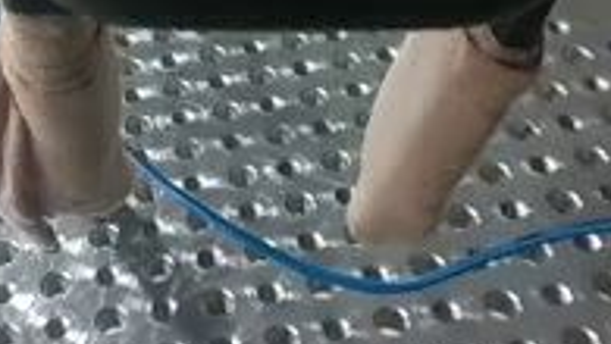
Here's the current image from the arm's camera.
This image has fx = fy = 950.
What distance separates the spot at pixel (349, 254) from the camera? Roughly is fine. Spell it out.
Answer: Two hundred sixty-three millimetres
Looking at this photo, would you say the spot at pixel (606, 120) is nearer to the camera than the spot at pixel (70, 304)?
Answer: No
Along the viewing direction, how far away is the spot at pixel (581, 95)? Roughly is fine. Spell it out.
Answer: Three hundred five millimetres
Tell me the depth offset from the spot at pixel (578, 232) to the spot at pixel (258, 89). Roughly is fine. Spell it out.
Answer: Forty-two millimetres
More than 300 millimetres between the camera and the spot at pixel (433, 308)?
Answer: No
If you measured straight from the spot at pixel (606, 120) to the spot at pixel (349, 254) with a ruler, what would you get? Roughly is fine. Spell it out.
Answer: Ninety-five millimetres
